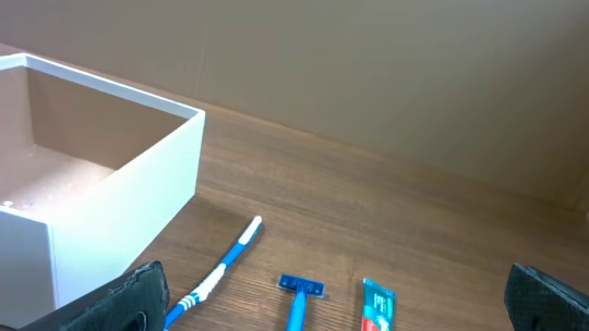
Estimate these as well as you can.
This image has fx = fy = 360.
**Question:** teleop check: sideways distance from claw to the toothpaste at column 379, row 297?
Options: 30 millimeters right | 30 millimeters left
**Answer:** 30 millimeters right

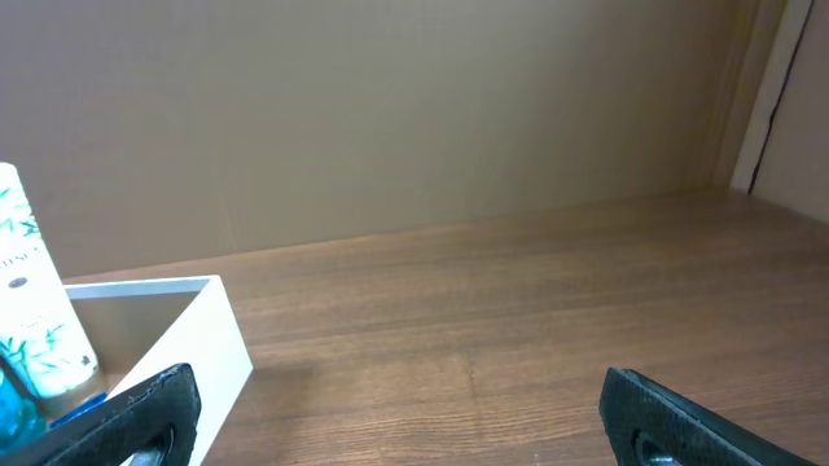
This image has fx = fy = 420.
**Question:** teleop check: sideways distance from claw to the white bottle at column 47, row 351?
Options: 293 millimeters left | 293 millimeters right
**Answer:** 293 millimeters left

